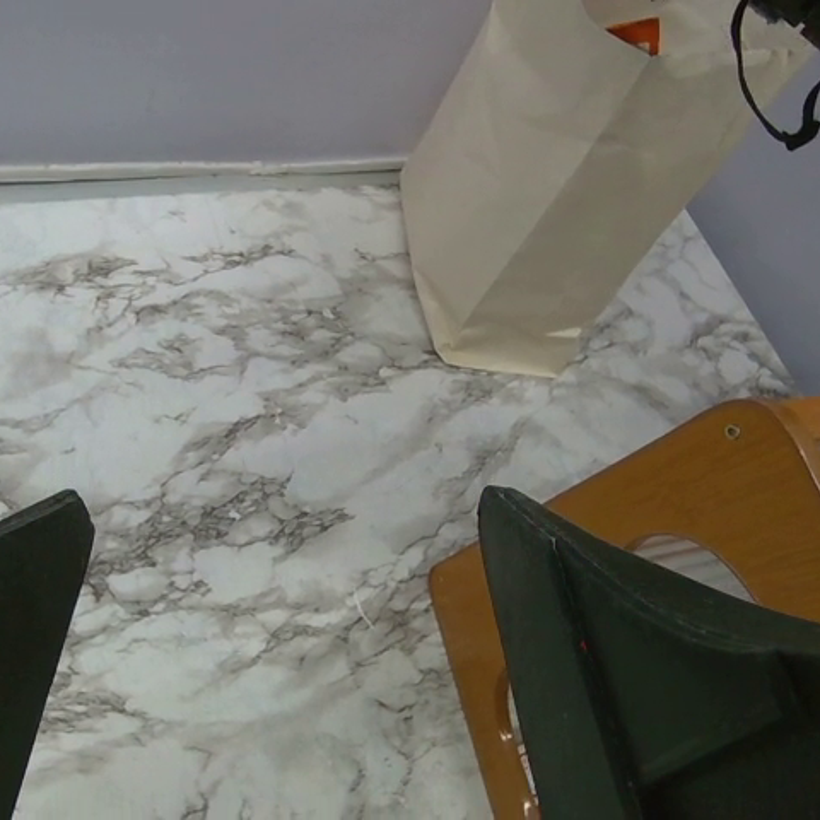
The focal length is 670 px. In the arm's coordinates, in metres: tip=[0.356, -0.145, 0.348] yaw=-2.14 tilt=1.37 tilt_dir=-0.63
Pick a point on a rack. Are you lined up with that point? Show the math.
Rack: pixel (728, 499)
Where the gripper would land, going straight down: (168, 682)
Gap right in the picture ≈ 0.196 m
Gap up in the picture ≈ 0.041 m
Picture right, in the arm's axes = (cos(yaw), sin(yaw)) = (cos(-2.14), sin(-2.14)) = (-0.539, -0.842)
Picture up, in the arm's axes = (-sin(yaw), cos(yaw)) = (0.842, -0.539)
Move = gap right * picture right + gap up * picture up = 0.196 * (-0.539, -0.842) + 0.041 * (0.842, -0.539) = (-0.071, -0.187) m
Target = tip + move = (0.356, -0.145) + (-0.071, -0.187) = (0.285, -0.332) m
Distance to move = sqrt((-0.071)^2 + (-0.187)^2) = 0.200 m
Lined up (within 0.02 m)? 0.200 >= 0.02, so no
